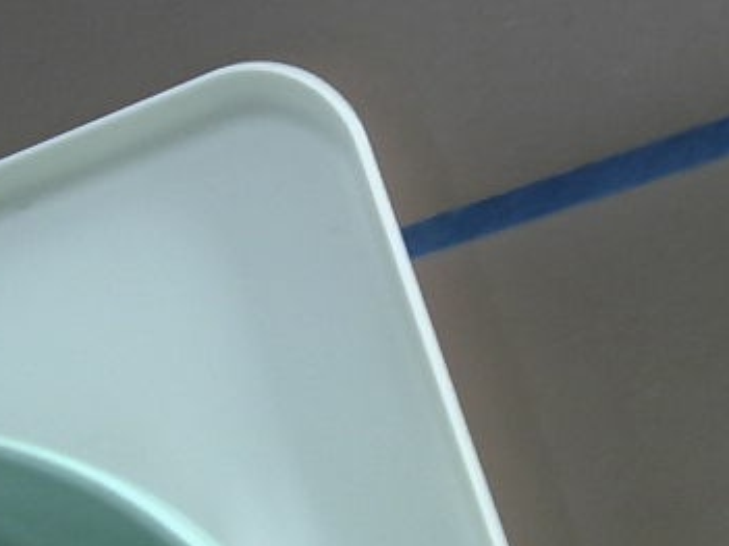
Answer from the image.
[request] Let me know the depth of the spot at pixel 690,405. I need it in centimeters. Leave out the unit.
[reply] 25.4
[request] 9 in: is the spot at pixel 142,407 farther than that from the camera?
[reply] Yep.
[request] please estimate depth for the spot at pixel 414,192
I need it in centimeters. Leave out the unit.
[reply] 27.1
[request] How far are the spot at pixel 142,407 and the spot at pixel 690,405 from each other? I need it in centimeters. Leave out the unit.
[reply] 15.2
